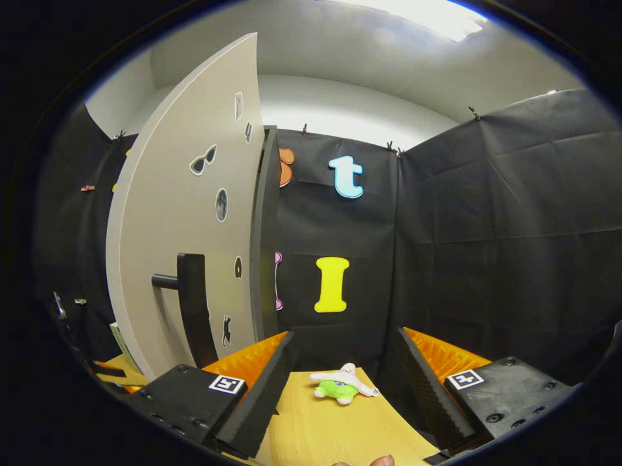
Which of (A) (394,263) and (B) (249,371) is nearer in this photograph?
(B) (249,371)

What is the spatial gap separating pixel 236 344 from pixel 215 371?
211 mm

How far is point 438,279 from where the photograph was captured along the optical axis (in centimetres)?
73.2

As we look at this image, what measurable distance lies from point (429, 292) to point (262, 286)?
727 millimetres

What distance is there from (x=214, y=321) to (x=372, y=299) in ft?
3.159

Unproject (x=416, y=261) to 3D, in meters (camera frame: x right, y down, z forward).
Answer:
(0.496, 0.155, 0.878)

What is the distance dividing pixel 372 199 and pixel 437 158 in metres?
0.418

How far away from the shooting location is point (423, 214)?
87.6 cm

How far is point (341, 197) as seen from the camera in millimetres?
1017

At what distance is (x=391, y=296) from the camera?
1.016 m

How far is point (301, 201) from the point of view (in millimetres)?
971

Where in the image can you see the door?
(185, 226)

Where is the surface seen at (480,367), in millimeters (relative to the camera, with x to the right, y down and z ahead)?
(76, 73, 52)

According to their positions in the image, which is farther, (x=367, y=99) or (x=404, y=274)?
(x=367, y=99)

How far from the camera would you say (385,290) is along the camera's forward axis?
102.1 cm

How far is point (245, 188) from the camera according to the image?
350 millimetres

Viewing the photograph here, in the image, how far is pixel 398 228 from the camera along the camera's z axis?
1.043 m

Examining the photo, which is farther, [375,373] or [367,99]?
[367,99]
